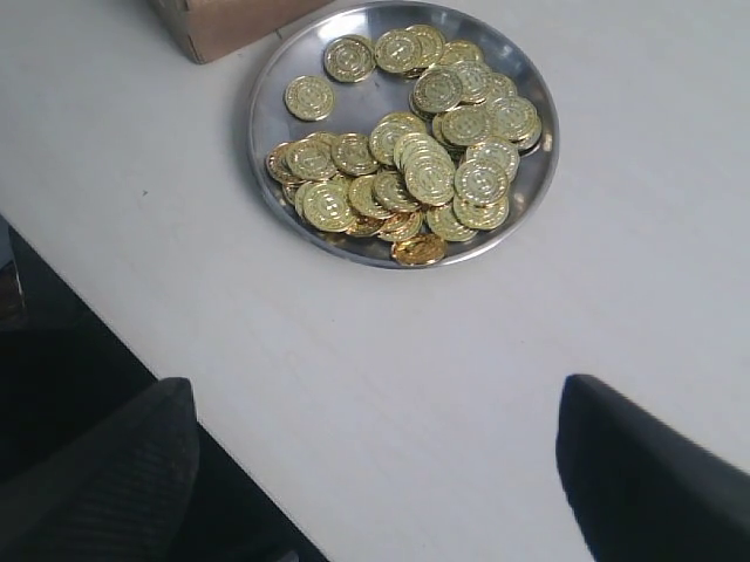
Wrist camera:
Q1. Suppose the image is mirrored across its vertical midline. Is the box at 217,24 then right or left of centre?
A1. Right.

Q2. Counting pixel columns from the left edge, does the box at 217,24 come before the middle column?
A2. Yes.

